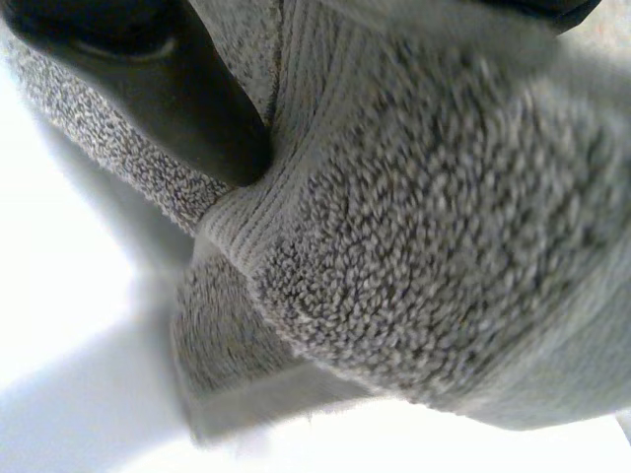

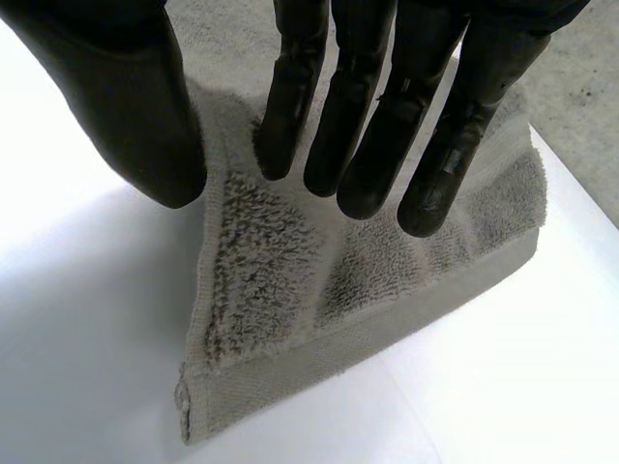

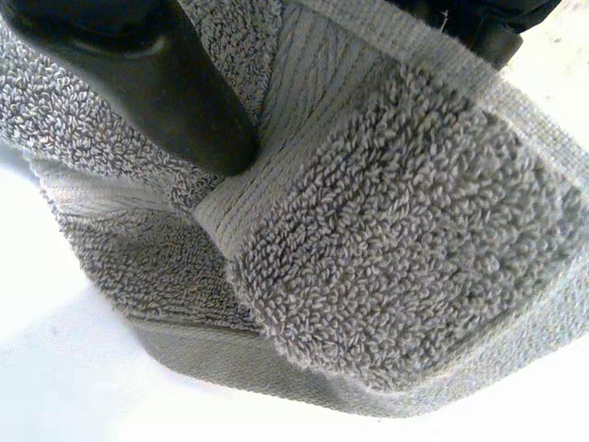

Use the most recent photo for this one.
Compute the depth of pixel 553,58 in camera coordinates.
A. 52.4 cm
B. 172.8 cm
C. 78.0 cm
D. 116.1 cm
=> A. 52.4 cm
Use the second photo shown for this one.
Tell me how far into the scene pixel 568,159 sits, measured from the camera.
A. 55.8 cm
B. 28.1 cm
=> A. 55.8 cm
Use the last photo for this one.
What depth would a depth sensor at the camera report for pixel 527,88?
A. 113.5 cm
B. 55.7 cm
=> B. 55.7 cm
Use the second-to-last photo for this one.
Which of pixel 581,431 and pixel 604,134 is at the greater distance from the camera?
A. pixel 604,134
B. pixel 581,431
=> A. pixel 604,134
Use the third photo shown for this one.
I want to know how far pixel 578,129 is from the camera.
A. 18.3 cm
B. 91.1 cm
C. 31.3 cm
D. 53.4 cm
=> D. 53.4 cm
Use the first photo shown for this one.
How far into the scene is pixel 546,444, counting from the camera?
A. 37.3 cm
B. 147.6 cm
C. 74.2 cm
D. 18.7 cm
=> A. 37.3 cm
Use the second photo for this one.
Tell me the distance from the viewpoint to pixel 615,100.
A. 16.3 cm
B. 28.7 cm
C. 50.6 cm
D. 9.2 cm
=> C. 50.6 cm
